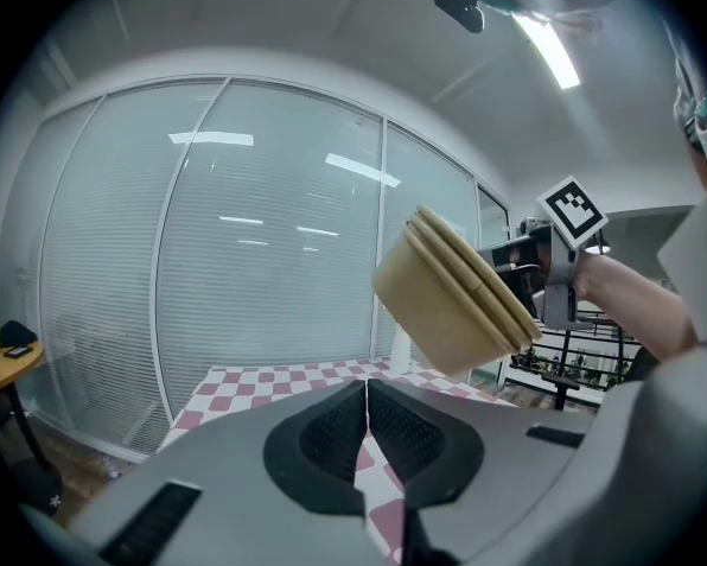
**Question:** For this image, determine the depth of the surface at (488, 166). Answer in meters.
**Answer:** about 1.605m

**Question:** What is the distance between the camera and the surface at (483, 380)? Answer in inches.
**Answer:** about 71.5in

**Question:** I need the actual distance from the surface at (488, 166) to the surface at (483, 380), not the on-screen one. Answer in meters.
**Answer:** about 2.694m

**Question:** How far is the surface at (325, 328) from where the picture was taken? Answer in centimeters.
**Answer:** about 88.0cm

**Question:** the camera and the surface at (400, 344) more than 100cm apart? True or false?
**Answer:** false

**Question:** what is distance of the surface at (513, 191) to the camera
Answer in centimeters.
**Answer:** about 186.8cm

